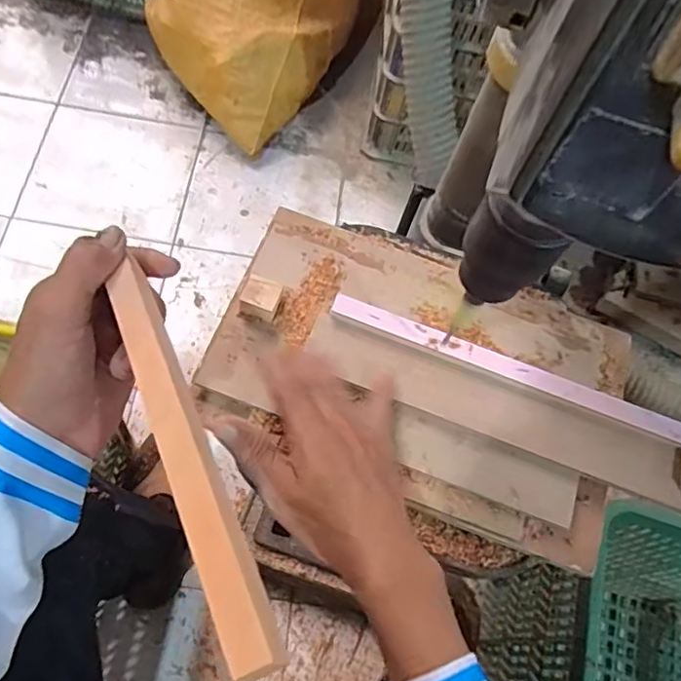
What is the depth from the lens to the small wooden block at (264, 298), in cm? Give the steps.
Opposite edges: (240, 291), (280, 305)
Real size across the view ≈ 3.3 cm
Size in pixels = √((280 - 240)² + (305 - 291)²) = 42 px
Focal length ≈ 580 px
Distance from the camera = focal length · real size / size in pixels = 580 · 3.3 / 42 = 45.6 cm
